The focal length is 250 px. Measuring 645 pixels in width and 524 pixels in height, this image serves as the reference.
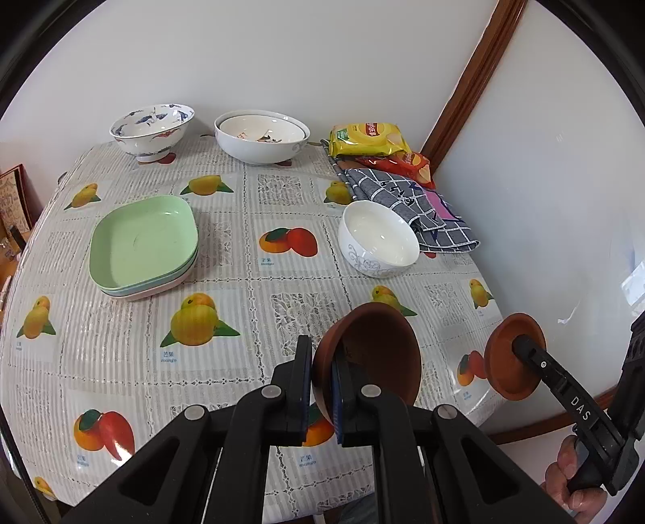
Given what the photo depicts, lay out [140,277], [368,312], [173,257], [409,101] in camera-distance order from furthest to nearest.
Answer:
1. [409,101]
2. [173,257]
3. [140,277]
4. [368,312]

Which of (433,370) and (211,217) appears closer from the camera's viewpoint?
(433,370)

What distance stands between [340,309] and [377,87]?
57.5 centimetres

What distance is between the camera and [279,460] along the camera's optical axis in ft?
0.621

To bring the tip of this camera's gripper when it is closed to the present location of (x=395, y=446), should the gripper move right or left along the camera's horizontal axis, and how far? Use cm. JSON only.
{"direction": "right", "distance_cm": 2.0}

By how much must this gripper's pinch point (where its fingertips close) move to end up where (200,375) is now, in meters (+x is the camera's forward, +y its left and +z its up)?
(0.083, 0.116, -0.058)

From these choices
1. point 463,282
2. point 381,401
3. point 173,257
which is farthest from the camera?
point 463,282

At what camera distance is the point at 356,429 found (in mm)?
64

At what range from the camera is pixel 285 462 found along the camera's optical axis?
7.47 inches

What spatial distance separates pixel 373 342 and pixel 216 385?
0.166 m

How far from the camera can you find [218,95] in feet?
1.341

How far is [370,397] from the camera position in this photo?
0.072 meters

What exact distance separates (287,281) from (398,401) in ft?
0.825

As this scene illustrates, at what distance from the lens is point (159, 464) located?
42 mm

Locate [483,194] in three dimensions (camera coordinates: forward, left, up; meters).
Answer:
(0.545, -0.453, 0.239)

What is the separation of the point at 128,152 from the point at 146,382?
0.401 m

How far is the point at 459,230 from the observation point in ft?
1.503

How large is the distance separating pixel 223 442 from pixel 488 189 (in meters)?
0.738

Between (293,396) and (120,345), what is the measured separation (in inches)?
9.34

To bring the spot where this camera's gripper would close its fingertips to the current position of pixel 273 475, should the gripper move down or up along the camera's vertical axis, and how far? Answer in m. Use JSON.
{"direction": "down", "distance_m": 0.149}

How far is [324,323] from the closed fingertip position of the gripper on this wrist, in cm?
16.2

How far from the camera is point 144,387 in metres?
0.184

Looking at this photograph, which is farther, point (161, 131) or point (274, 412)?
point (161, 131)

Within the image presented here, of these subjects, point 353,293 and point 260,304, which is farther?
point 353,293

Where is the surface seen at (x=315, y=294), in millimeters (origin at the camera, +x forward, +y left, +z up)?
(310, 5, -18)

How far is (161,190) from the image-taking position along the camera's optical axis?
0.321 meters

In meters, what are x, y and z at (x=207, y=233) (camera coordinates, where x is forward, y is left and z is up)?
(0.311, 0.151, 0.064)
